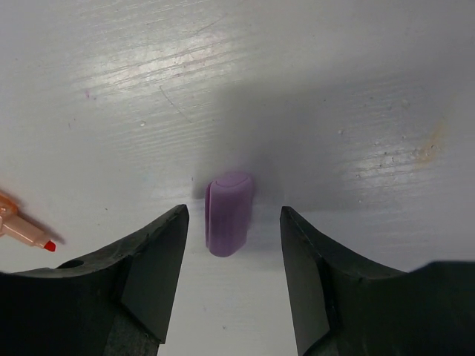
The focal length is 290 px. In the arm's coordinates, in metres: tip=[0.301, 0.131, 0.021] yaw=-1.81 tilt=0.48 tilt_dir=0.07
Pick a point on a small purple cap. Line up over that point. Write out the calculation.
Small purple cap: pixel (229, 211)
Spot straight below the gripper: (232, 213)
Error right in the image ~ -0.001 m
Error up in the image ~ 0.003 m
Image right, in the arm's axes = (cos(yaw), sin(yaw)) = (cos(-1.81), sin(-1.81)) = (-0.237, -0.972)
Image up, in the arm's axes = (-sin(yaw), cos(yaw)) = (0.972, -0.237)
Move = error right * image right + error up * image up = -0.001 * (-0.237, -0.972) + 0.003 * (0.972, -0.237) = (0.003, 0.000) m
Target = tip + move = (0.301, 0.131) + (0.003, 0.000) = (0.304, 0.131) m
Distance to move = sqrt(0.003**2 + 0.000**2) = 0.003 m
Lined up before the move (within 0.02 m)? 0.003 < 0.02, so yes
